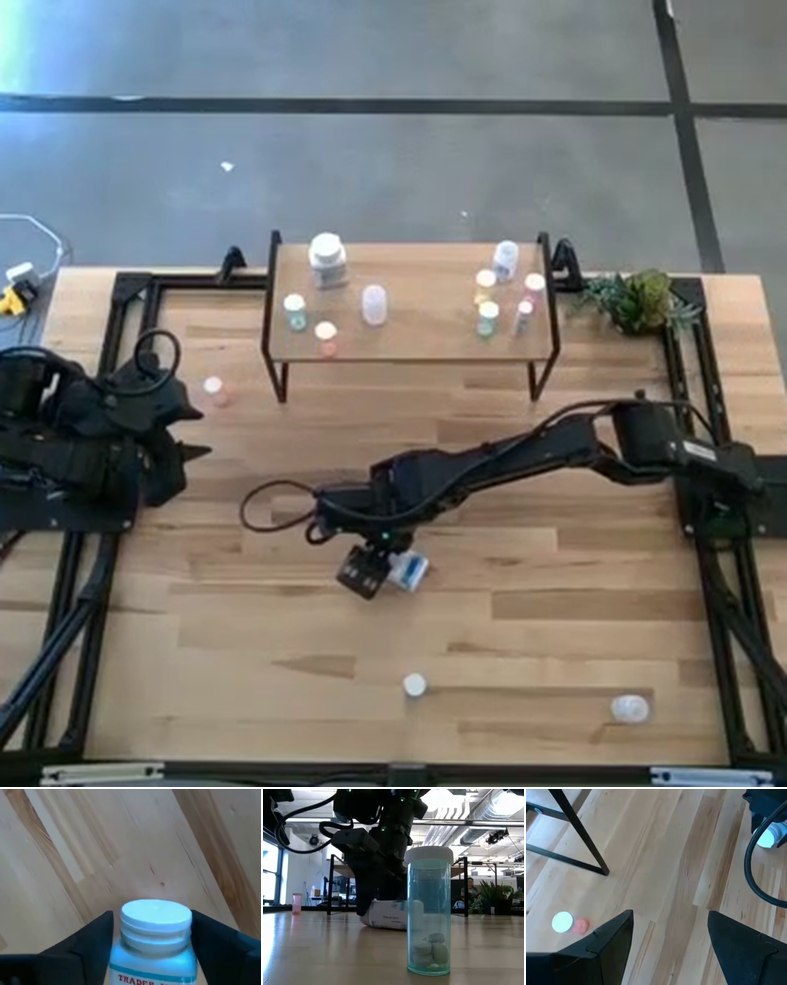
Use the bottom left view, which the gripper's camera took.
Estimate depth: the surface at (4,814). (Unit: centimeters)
13.4 cm.
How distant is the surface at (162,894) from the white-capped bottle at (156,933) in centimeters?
3.8 cm.
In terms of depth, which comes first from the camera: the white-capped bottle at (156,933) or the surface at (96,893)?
The white-capped bottle at (156,933).
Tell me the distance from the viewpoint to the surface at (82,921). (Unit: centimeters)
13.5 cm.
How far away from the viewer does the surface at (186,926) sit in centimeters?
8.6 cm.
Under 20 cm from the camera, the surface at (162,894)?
Yes.
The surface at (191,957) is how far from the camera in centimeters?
8.6 cm.
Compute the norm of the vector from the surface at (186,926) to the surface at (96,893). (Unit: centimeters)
6.8 cm.
